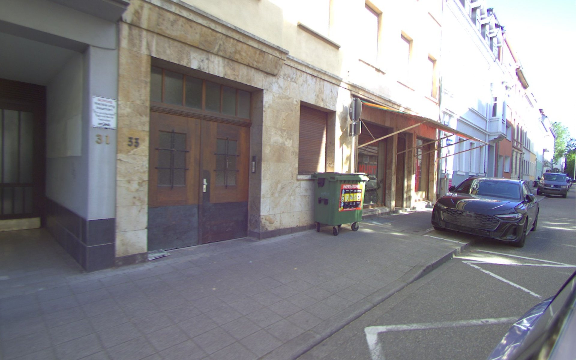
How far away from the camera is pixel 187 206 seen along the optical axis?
5.18 metres

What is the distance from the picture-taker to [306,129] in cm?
723

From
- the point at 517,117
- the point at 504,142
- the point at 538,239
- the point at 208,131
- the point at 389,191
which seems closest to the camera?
the point at 208,131

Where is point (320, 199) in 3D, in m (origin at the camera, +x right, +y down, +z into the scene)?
(0.81, 0.48, 6.63)

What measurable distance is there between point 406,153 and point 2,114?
11.6 meters

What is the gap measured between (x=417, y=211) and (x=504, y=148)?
18.8m

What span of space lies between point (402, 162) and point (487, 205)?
5049mm

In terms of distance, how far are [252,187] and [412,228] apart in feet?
14.3

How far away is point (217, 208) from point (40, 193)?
4033 millimetres

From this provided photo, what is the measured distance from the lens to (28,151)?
623 centimetres

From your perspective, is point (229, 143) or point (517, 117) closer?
point (229, 143)

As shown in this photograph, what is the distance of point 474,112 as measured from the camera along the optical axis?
57.4ft

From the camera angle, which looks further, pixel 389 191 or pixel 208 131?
pixel 389 191

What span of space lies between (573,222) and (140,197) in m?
13.0

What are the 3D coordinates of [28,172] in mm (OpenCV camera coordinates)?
(-5361, -72, 6237)

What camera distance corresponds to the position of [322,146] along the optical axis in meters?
7.72

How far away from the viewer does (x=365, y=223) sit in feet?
25.8

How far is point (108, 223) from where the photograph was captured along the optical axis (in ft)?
13.1

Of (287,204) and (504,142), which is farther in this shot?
(504,142)

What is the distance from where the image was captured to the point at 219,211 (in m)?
5.64

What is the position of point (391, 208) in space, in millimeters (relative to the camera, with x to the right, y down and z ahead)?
(3601, 1015, 10020)

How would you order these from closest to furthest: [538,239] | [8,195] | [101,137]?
1. [101,137]
2. [8,195]
3. [538,239]

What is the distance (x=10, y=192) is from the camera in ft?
20.0
